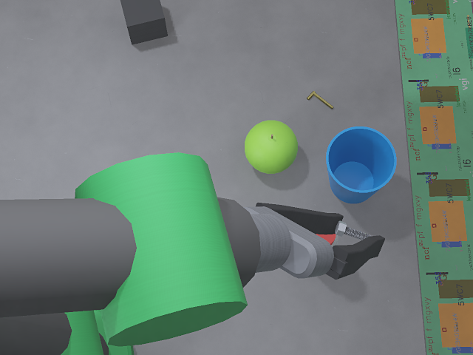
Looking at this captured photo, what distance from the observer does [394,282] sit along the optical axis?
1.09m

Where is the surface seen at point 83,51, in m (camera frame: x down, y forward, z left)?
(-0.176, 1.199, 0.213)

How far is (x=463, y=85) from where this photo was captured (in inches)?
76.66

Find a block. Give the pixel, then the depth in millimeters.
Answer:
(144,20), 1155 millimeters

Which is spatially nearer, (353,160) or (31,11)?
(353,160)

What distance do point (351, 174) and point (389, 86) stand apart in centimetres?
14.1

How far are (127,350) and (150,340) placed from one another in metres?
0.45

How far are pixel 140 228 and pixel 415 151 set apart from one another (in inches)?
56.33

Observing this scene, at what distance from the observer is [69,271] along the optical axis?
0.52m

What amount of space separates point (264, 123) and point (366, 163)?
0.15 meters

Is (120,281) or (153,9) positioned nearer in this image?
(120,281)

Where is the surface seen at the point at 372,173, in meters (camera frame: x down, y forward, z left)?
(-0.005, 1.132, -0.179)

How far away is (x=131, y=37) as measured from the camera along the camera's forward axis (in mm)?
1181

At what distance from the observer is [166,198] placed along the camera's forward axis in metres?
0.55

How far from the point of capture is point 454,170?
188.2 centimetres

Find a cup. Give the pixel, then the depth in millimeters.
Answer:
(359, 163), 1138 millimeters

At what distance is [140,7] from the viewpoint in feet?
3.81

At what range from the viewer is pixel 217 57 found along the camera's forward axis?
1194 millimetres

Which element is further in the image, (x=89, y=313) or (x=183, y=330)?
(x=89, y=313)
